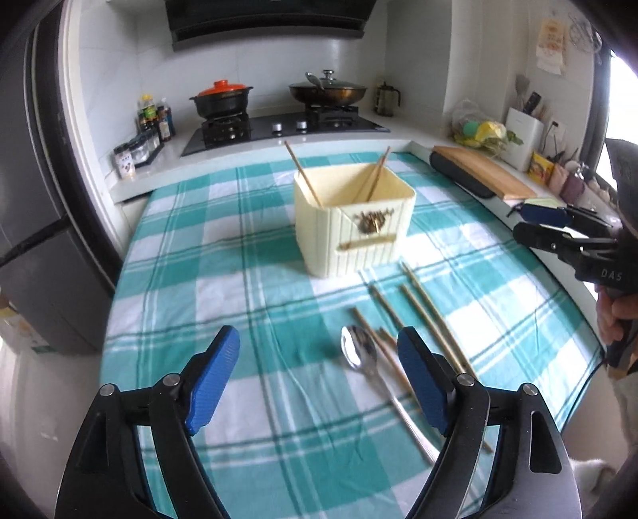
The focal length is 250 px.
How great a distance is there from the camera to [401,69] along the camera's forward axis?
900 mm

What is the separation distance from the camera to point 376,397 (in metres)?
0.247

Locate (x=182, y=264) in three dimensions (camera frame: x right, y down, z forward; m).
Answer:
(-0.240, 0.000, 0.393)

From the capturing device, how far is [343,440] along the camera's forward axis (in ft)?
0.693

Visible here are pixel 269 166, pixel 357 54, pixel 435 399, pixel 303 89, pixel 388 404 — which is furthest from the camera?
pixel 357 54

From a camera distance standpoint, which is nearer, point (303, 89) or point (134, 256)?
point (134, 256)

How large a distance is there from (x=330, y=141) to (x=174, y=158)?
1.659ft

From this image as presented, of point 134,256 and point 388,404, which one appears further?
point 134,256

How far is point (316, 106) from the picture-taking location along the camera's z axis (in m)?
0.854

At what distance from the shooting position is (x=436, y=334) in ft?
0.987

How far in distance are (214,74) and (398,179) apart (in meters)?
1.074

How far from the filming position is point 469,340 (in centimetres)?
29.2

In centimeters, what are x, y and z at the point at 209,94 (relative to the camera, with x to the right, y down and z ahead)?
(-37.6, -59.2, 64.8)

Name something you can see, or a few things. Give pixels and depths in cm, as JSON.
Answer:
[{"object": "spoon", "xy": [361, 355], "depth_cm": 27.3}, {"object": "cream utensil box", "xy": [353, 218], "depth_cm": 30.6}]

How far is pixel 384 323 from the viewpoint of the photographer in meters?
0.319

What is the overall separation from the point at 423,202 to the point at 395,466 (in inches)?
21.28

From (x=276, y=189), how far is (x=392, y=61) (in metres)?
1.076

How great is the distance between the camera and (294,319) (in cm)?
32.4
